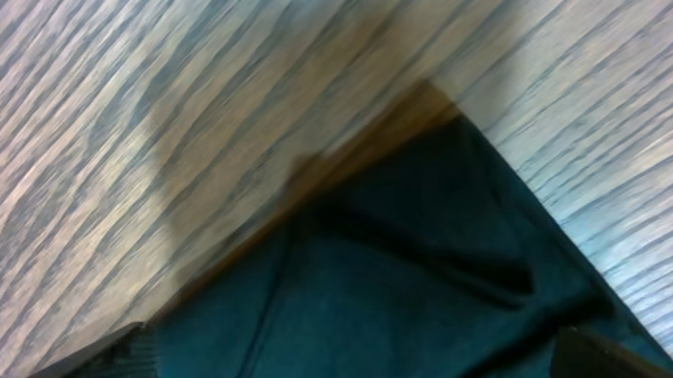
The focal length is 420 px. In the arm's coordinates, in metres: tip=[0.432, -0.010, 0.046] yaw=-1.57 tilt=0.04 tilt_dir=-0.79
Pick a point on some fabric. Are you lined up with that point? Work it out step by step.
Fabric: at (380, 322)
Going straight down, the gripper lands at: (351, 235)
Gap right in the image ≈ 0.011 m
Gap up in the image ≈ -0.036 m
Image right, in the arm's axes = (cos(yaw), sin(yaw)) = (cos(-1.57), sin(-1.57)) = (0.001, -1.000)
Image up, in the arm's axes = (-sin(yaw), cos(yaw)) = (1.000, 0.001)
Move = gap right * image right + gap up * image up = 0.011 * (0.001, -1.000) + (-0.036) * (1.000, 0.001) = (-0.036, -0.011) m
Goal = tip + move = (0.432, -0.010) + (-0.036, -0.011) = (0.396, -0.021) m
Length of the move = sqrt((-0.036)^2 + (-0.011)^2) = 0.038 m
Lined up (within 0.02 m)? 0.038 >= 0.02, so no
